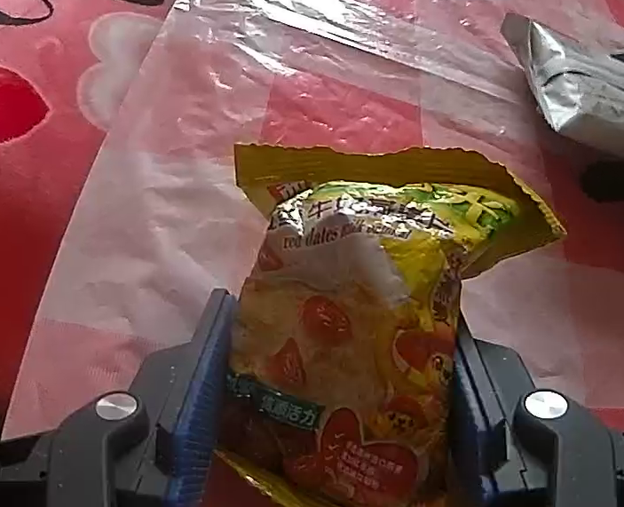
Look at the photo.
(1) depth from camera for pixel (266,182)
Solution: 11.9 cm
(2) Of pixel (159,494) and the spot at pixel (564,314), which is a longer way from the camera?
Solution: the spot at pixel (564,314)
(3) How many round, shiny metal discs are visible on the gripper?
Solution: Two discs
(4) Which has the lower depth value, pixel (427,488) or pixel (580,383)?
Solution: pixel (427,488)
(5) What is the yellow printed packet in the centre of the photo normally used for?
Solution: It is normally used to hold food and keep it fresh.
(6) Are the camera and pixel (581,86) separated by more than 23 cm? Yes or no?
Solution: no
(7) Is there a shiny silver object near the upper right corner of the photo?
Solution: Yes, there is.
